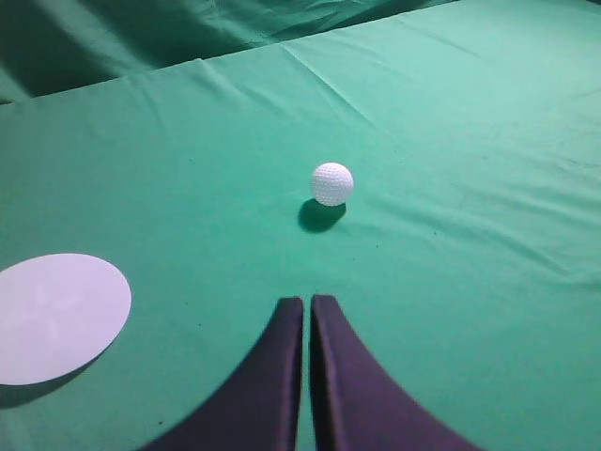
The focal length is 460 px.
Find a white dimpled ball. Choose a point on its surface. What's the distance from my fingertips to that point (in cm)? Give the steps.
Where the fingertips would meet: pixel (309, 331), depth ≈ 12.0 cm
White dimpled ball: pixel (332, 183), depth ≈ 41.0 cm
Forward = object depth - fingertip depth = 41.0 - 12.0 = 29.0 cm
Right of the fingertips ≈ 2.6 cm
Down from the fingertips ≈ -5.5 cm
Distance = √(forward² + right² + down²) = √(29.0² + 2.6² + (-5.5)²) = 29.6 cm
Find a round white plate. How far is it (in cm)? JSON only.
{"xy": [66, 303], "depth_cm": 35.7}
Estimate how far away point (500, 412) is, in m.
0.285
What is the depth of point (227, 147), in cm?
52.6
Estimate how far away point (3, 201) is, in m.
0.469
